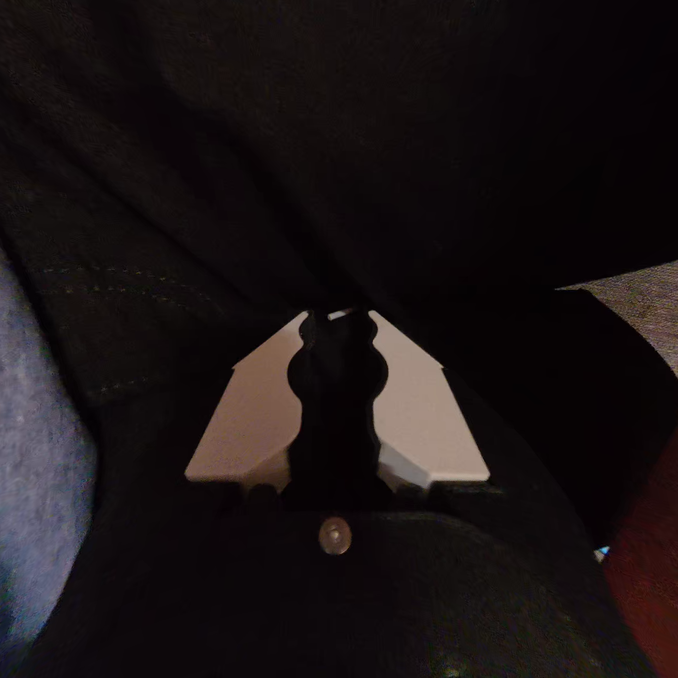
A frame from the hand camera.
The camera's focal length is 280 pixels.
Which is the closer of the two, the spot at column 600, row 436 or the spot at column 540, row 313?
For the spot at column 600, row 436 versus the spot at column 540, row 313, closer to the camera is the spot at column 600, row 436.
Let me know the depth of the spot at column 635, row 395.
The depth of the spot at column 635, row 395 is 3.9 in.
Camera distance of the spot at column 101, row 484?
From the look of it, the spot at column 101, row 484 is 3.3 in from the camera.
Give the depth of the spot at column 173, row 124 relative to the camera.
The distance from the camera to the spot at column 173, row 124 is 2.7 in.
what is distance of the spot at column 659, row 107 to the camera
The distance between the camera and the spot at column 659, row 107 comes out to 3.0 in.
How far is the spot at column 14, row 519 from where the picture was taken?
The spot at column 14, row 519 is at a depth of 2.9 in.
